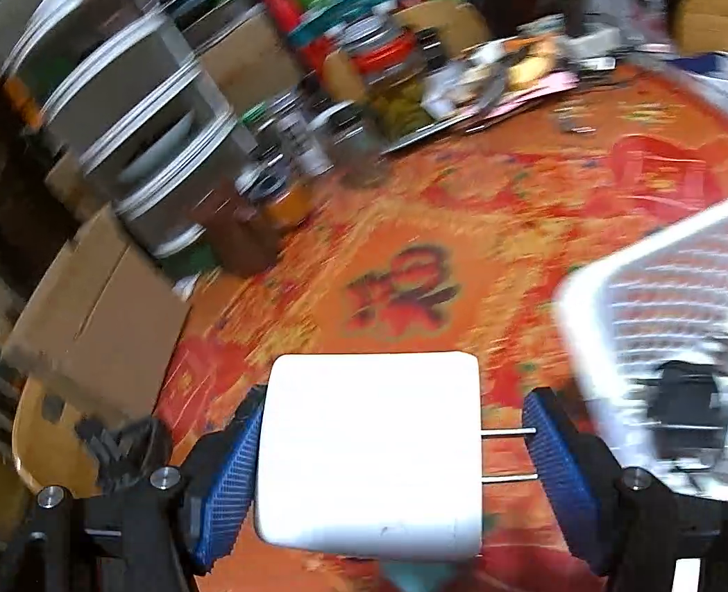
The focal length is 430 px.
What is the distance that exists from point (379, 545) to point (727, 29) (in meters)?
0.85

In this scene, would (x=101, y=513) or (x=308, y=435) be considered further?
(x=308, y=435)

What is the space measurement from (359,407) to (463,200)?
415mm

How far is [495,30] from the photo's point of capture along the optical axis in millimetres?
938

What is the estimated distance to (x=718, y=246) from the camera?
17.7 cm

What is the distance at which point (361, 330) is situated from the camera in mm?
425

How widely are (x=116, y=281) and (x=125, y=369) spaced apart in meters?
0.12

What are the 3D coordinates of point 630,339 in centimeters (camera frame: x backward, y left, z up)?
(-22.1, -15.9, -2.7)

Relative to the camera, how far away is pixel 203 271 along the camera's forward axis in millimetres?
675

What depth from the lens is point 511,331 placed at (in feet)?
1.12

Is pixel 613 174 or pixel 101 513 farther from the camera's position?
pixel 613 174

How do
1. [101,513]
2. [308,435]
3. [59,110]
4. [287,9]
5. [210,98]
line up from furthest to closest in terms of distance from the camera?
[287,9] → [210,98] → [59,110] → [308,435] → [101,513]

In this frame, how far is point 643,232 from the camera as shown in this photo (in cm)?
32.7

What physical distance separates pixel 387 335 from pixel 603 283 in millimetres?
243

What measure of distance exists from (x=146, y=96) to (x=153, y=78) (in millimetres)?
28

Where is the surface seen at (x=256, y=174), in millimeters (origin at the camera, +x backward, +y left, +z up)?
(-604, 161, 178)

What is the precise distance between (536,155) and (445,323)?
0.25 m

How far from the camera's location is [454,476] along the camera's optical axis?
0.09 m

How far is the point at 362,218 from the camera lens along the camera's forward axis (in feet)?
1.80

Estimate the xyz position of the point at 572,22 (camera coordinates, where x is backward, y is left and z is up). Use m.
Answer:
(-0.529, -0.331, 0.445)

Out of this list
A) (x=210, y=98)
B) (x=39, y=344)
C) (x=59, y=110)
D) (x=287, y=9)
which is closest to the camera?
(x=39, y=344)

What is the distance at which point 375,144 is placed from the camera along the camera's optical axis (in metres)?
0.56

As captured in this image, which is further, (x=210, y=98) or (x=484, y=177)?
(x=210, y=98)
